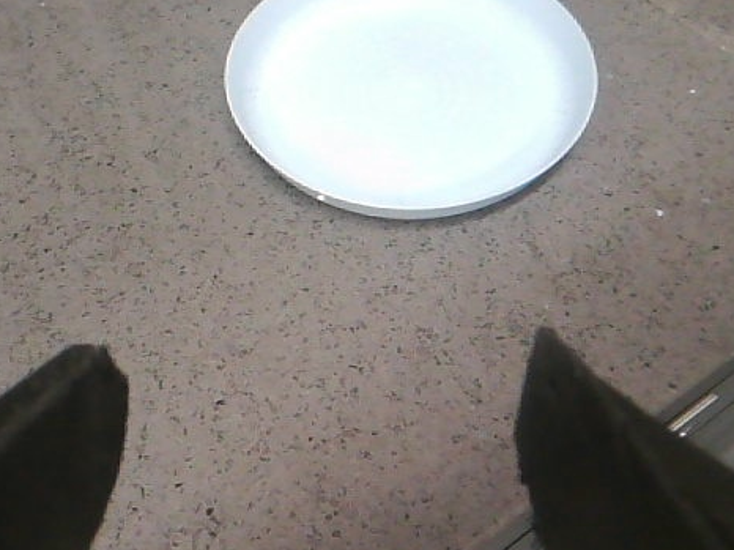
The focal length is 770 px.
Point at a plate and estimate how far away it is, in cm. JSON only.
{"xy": [407, 84], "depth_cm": 39.9}
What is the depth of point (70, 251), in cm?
35.4
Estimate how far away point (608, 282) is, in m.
0.33
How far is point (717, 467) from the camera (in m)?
0.08
